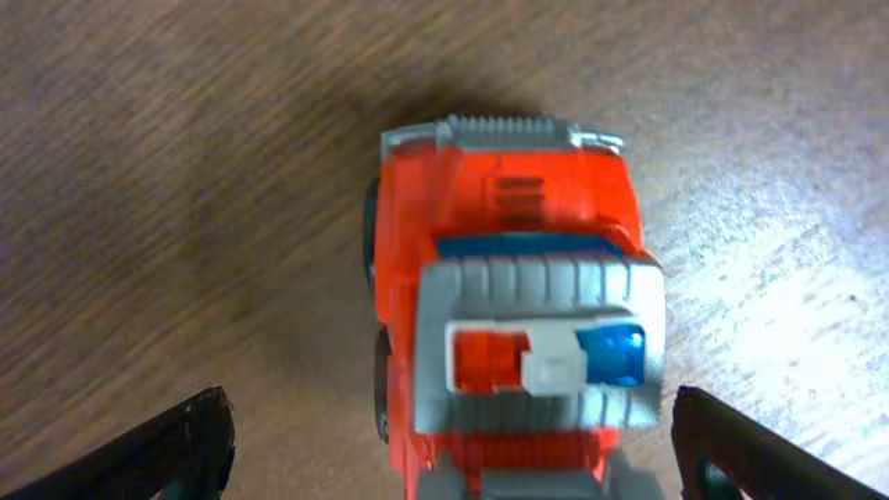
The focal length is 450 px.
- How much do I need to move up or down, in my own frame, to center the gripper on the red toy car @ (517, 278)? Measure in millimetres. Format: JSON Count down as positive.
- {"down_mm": -38}
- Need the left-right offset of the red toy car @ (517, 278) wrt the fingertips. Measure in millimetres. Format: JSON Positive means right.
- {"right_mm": 12}
